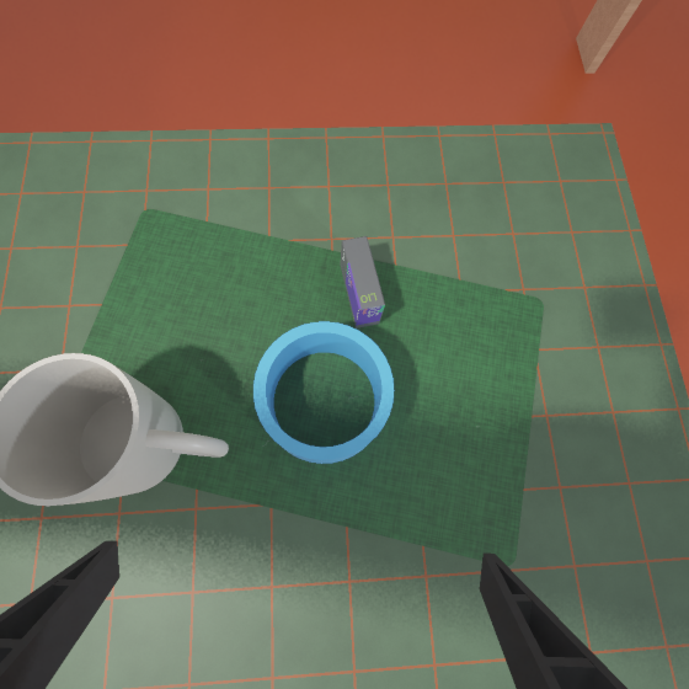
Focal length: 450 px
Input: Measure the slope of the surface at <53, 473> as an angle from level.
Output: 87°
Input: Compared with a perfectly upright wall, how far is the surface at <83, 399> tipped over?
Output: 3°
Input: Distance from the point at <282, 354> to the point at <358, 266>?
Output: 0.085 meters
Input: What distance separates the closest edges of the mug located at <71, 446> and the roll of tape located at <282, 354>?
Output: 0.024 meters
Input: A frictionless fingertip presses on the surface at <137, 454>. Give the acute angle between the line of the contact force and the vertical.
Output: 89°
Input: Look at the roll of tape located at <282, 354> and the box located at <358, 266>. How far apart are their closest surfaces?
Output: 0.017 meters
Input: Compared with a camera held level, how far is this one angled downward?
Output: 73°
